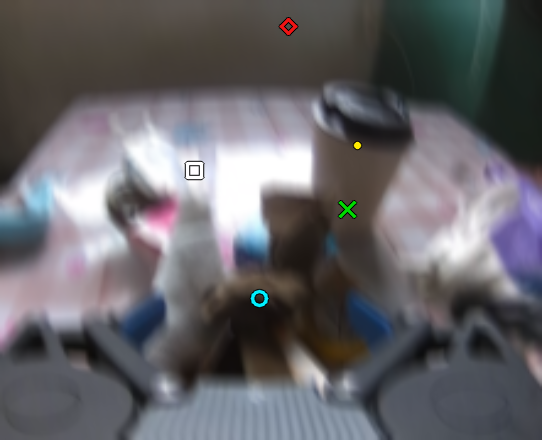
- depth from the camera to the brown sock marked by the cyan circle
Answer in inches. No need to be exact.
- ~5 inches
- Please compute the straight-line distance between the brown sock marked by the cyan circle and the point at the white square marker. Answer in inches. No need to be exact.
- ~10 inches
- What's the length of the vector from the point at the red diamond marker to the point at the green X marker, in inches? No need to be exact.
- ~41 inches
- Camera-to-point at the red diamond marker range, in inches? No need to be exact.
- ~39 inches
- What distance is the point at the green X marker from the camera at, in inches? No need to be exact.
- ~10 inches
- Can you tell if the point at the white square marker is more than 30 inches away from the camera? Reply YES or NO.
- NO
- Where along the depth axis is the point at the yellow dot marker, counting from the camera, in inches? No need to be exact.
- ~8 inches
